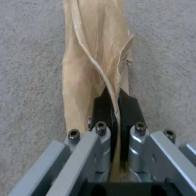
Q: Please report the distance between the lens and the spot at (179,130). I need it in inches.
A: The depth is 5.7 in.
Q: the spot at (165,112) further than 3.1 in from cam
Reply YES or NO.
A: YES
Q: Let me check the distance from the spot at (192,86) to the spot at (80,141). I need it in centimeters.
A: About 15.9 cm apart.
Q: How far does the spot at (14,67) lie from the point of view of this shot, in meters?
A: That's 0.169 m.
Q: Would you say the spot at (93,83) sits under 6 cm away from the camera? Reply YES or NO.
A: NO
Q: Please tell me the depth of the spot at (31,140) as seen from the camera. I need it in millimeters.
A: The spot at (31,140) sits about 136 mm away.
